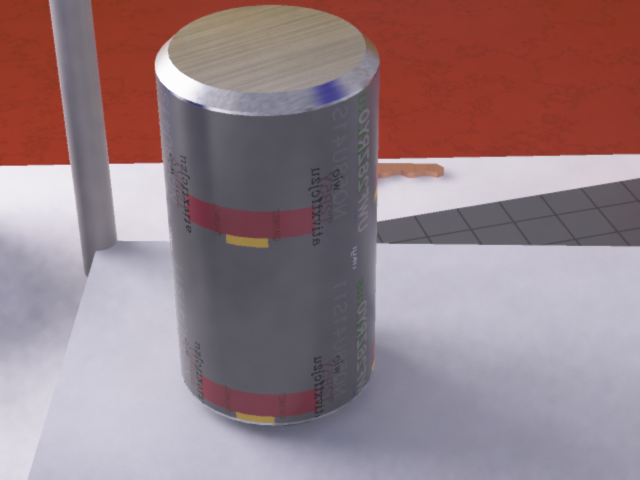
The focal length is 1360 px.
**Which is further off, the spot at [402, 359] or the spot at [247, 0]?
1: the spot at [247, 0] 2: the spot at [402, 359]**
1

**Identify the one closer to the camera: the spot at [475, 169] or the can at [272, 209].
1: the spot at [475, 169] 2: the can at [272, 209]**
2

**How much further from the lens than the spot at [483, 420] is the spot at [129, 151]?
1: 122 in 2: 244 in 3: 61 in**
3

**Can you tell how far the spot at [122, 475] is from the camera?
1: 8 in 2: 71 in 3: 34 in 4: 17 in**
4

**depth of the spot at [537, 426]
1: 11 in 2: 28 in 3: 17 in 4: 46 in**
3

